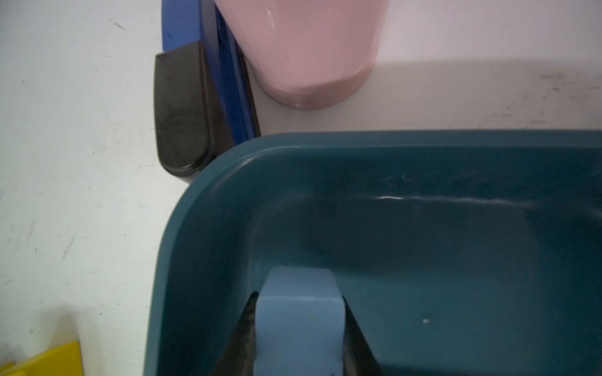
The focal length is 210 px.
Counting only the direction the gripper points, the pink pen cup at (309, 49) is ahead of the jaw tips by 1.9 inches.
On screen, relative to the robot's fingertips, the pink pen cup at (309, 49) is higher.
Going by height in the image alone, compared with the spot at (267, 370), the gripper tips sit higher.
